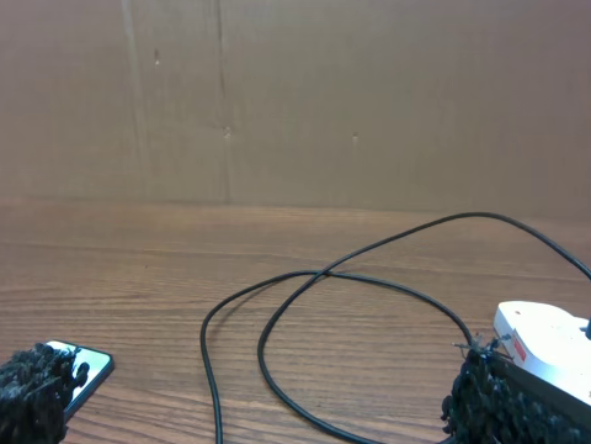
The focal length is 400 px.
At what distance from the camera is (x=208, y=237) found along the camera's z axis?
552 mm

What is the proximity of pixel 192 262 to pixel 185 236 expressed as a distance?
0.073 meters

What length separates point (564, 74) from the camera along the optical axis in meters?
0.530

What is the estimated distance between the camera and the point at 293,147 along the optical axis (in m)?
0.610

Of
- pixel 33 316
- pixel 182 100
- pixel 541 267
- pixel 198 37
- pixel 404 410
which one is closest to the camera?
pixel 404 410

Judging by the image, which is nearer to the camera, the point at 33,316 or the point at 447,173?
the point at 33,316

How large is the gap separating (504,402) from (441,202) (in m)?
0.572

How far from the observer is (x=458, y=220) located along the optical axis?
0.604m

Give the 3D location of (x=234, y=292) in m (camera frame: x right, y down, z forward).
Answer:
(-0.067, 0.078, 0.436)

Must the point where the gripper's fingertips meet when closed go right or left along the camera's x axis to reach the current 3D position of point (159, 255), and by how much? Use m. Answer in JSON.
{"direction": "left", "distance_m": 0.169}

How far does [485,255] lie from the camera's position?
0.512 m

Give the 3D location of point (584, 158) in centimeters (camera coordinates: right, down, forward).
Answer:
(39.6, -8.7, 57.3)

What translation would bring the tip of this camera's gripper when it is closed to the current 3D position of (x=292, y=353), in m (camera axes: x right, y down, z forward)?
(0.004, 0.082, 0.261)

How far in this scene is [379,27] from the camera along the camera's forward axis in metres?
0.529

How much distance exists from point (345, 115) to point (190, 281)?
0.321 m

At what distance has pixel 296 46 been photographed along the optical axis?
0.551 meters

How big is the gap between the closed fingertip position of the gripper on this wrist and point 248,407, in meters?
0.236

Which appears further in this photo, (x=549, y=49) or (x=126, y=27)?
(x=126, y=27)

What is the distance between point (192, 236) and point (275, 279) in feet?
0.532

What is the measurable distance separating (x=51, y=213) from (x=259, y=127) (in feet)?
1.201

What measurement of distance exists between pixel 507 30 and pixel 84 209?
26.12 inches

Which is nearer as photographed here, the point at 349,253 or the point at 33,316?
the point at 33,316

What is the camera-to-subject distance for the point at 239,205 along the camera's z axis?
65.2 cm

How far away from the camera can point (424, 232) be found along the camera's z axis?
0.567 metres

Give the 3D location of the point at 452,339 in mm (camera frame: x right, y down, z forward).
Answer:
(143, 108, 375)

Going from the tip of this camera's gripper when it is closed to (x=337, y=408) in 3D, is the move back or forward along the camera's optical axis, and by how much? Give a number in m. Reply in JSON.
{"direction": "forward", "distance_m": 0.209}

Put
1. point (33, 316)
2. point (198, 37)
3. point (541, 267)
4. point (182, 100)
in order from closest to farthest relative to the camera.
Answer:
point (33, 316), point (541, 267), point (198, 37), point (182, 100)
